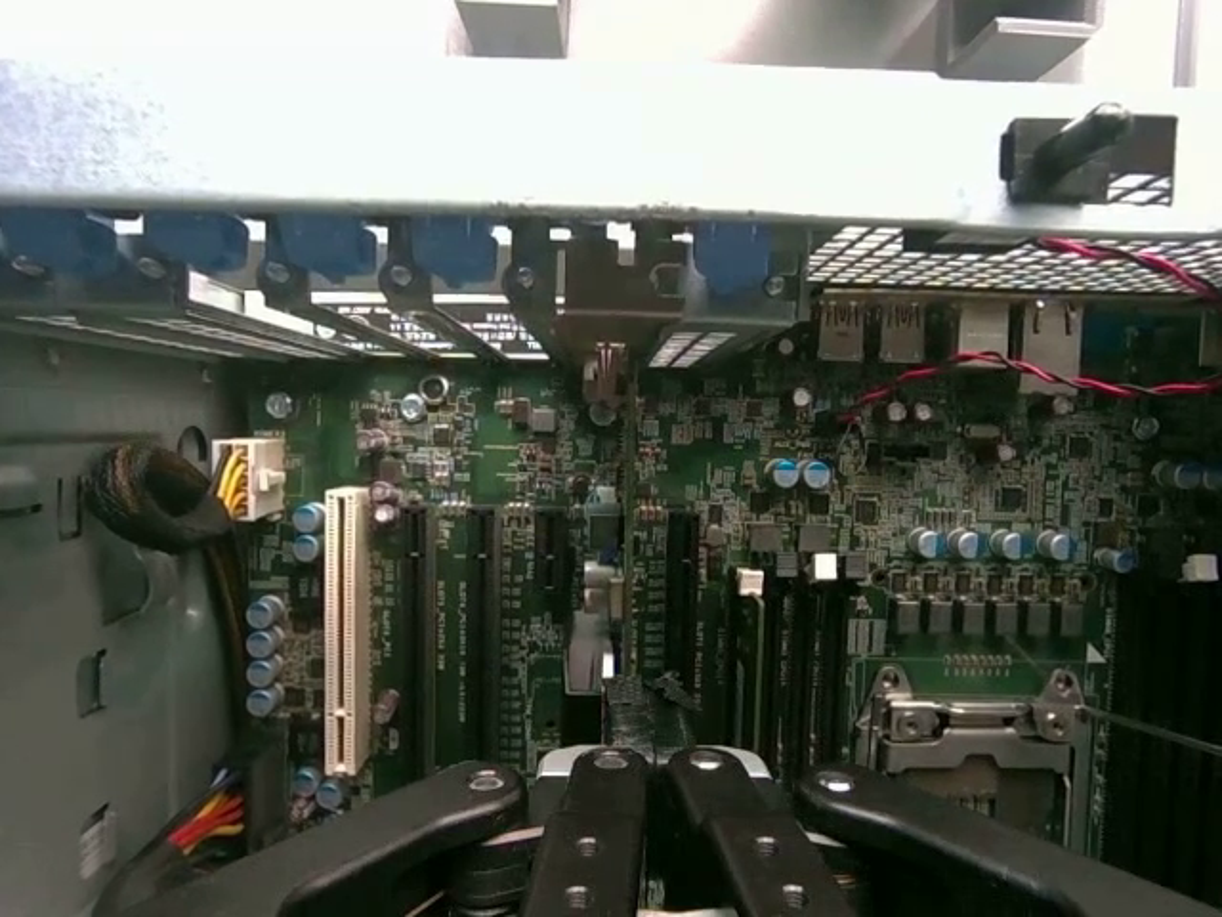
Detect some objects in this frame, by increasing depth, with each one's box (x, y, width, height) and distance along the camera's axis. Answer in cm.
- blue plastic clip: [411, 216, 87, 72]; 11.4 cm
- blue plastic clip: [693, 222, 78, 74]; 11.4 cm
- white power connector: [212, 437, 74, 85]; 21.5 cm
- white PCI slot: [325, 487, 47, 289]; 22.3 cm
- blue capacitor: [766, 458, 34, 31]; 22.6 cm
- blue capacitor: [800, 460, 32, 31]; 22.7 cm
- blue capacitor: [290, 535, 33, 29]; 22.7 cm
- blue capacitor: [290, 502, 37, 33]; 22.7 cm
- blue capacitor: [244, 627, 40, 32]; 22.8 cm
- blue capacitor: [246, 684, 38, 34]; 22.8 cm
- blue capacitor: [246, 655, 37, 33]; 22.8 cm
- blue capacitor: [244, 594, 42, 36]; 22.9 cm
- blue capacitor: [1151, 460, 54, 31]; 22.9 cm
- blue capacitor: [1094, 548, 44, 27]; 22.9 cm
- black RAM slot: [466, 506, 34, 254]; 23.0 cm
- black RAM slot: [535, 506, 38, 119]; 23.0 cm
- black RAM slot: [664, 510, 37, 178]; 23.1 cm
- blue capacitor: [315, 778, 34, 34]; 23.1 cm
- blue capacitor: [290, 766, 33, 33]; 23.1 cm
- black RAM slot: [395, 506, 40, 273]; 23.3 cm

